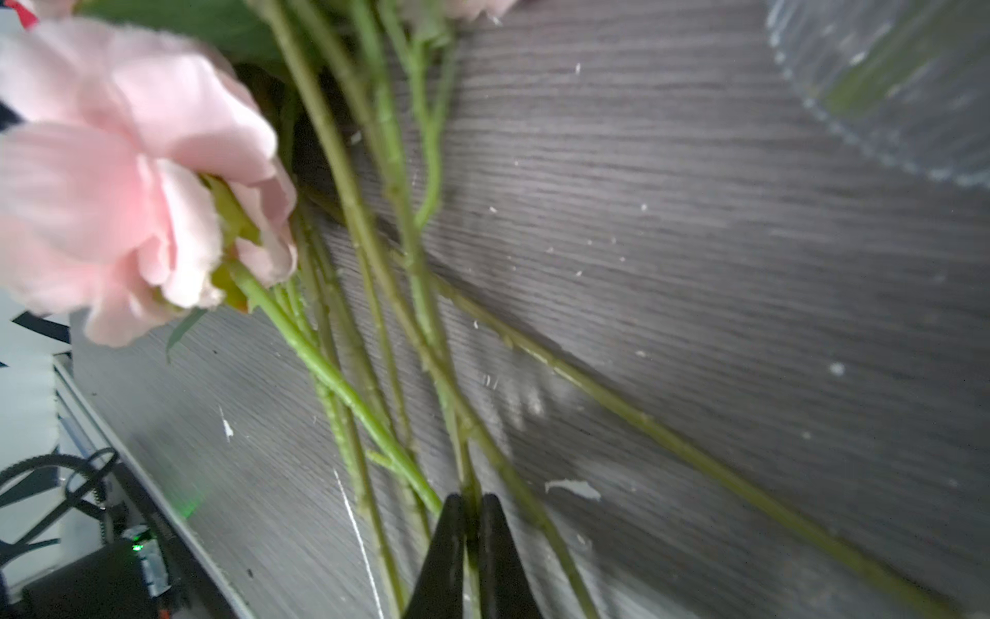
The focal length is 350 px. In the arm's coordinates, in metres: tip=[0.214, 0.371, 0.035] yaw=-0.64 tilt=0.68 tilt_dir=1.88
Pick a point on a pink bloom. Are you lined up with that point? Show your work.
Pink bloom: at (135, 108)
Going straight down, the gripper lands at: (500, 478)
Offset right in the picture ≈ -0.052 m
Offset up in the picture ≈ 0.093 m
Picture right, in the arm's axes = (cos(yaw), sin(yaw)) = (cos(-0.64), sin(-0.64)) = (0.802, -0.597)
Picture up, in the arm's axes = (-sin(yaw), cos(yaw)) = (0.597, 0.802)
Move = offset right × picture right + offset up × picture up = -0.052 × (0.802, -0.597) + 0.093 × (0.597, 0.802) = (0.014, 0.106) m
Target = tip + move = (0.214, 0.371) + (0.014, 0.106) = (0.228, 0.477) m
Distance to move = √(0.014² + 0.106²) = 0.107 m
Lined up (within 0.02 m)? 0.107 ≥ 0.02, so no
